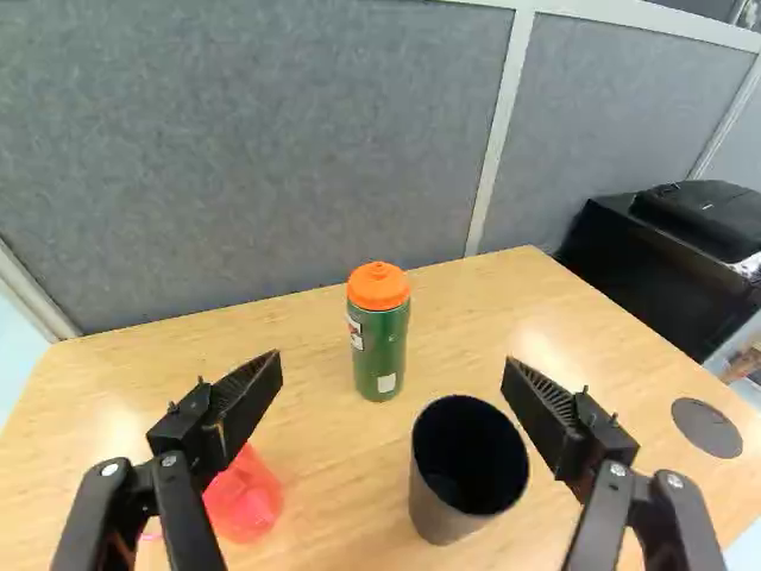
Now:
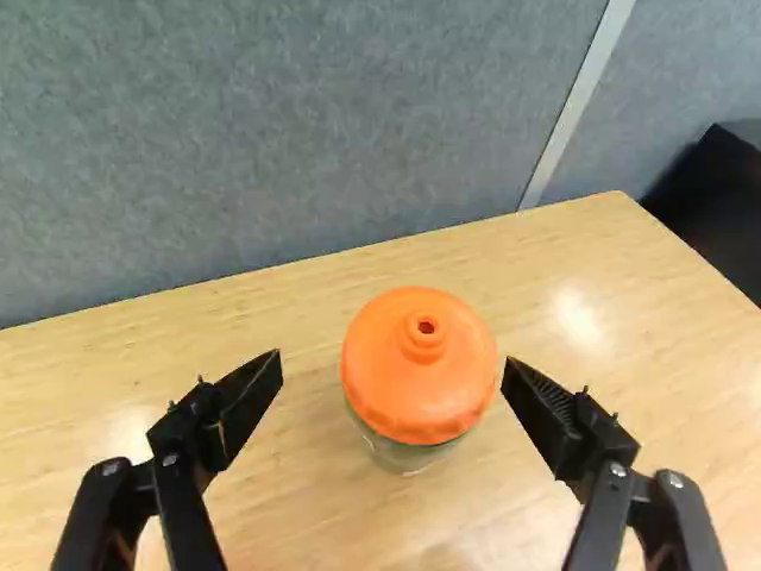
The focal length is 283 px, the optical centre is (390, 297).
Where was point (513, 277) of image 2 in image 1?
[455, 296]
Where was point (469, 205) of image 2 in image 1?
[427, 254]
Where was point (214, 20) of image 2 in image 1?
[283, 157]
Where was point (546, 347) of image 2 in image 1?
[475, 334]
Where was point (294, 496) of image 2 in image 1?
[310, 415]
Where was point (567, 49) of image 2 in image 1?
[471, 164]
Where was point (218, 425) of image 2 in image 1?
on the gripper
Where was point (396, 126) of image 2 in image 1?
[375, 205]
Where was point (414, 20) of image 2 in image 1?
[382, 155]
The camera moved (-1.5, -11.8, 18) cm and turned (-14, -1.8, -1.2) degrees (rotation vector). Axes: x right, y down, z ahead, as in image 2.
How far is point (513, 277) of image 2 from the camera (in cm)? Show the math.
In image 1: (455, 296)
Lens distortion: small
Corrected for the turn = (455, 296) rotated by (14, 1.8, 1.2) degrees = (467, 227)
Shift in y = 227 - 277 = -50 px
Pixels from centre = 227 - 297 = -70 px
Depth = (focal length × move down - pixels from centre × move ahead) / shift = (283 × (-11.8) - (-70) × 18) / (-50) = (-3339.4 - (-1260)) / (-50) = -2079.4 / (-50) = 41.6 cm
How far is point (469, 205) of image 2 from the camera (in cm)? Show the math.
In image 1: (427, 254)
Lens distortion: small
Corrected for the turn = (427, 254) rotated by (14, 1.8, 1.2) degrees = (441, 180)
Shift in x = 441 - 469 = -28 px
Pixels from centre = 441 - 390 = 51 px
Depth = (focal length × move right - pixels from centre × move ahead) / shift = (283 × (-1.5) - 51 × 18) / (-28) = (-424.5 - 918) / (-28) = -1342.5 / (-28) = 47.9 cm
